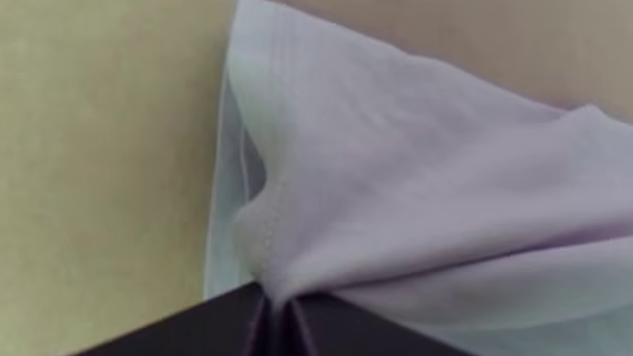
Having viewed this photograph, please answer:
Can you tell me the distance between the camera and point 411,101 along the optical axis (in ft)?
0.627

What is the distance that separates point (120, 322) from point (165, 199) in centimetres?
4.0

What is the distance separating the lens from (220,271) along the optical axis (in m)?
0.158

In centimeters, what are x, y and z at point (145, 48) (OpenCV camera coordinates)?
(-5.6, -4.2, 16.7)

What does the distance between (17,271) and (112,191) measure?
3.8cm

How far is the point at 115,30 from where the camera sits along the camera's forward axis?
0.542 feet

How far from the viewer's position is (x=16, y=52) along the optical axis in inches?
5.91

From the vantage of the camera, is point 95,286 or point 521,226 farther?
point 521,226

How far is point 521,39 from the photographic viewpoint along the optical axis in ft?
0.779

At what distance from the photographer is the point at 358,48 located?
0.639ft

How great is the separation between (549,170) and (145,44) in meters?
0.159

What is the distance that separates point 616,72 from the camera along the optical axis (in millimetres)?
265

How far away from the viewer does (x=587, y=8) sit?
271 mm

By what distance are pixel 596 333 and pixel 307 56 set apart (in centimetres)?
17.6

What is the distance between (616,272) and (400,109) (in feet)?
0.404

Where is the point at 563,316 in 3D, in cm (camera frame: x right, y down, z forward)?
(10.4, 5.9, 20.4)

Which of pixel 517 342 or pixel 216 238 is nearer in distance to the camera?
pixel 216 238

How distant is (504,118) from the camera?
0.673 feet

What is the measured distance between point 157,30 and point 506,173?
0.442 ft

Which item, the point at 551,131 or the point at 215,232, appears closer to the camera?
the point at 215,232

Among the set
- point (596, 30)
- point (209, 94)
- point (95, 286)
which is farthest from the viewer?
point (596, 30)

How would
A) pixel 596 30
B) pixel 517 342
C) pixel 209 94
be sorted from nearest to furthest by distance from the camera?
pixel 209 94 → pixel 517 342 → pixel 596 30

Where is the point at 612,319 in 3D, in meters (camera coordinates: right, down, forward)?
(0.139, 0.067, 0.218)
